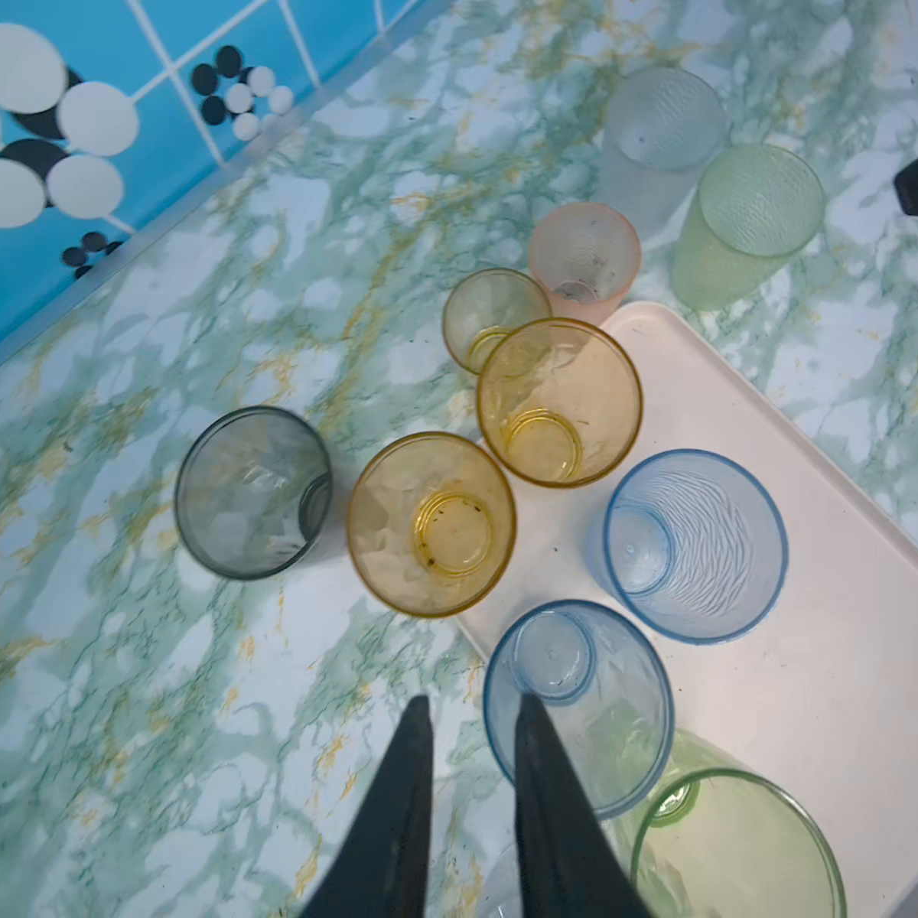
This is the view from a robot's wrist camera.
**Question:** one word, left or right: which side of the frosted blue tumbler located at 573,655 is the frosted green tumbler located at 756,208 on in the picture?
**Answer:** Right

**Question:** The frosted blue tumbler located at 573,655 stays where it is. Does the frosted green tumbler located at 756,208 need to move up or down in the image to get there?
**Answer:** Down

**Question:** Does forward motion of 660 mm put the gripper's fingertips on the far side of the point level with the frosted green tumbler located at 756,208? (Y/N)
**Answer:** Y

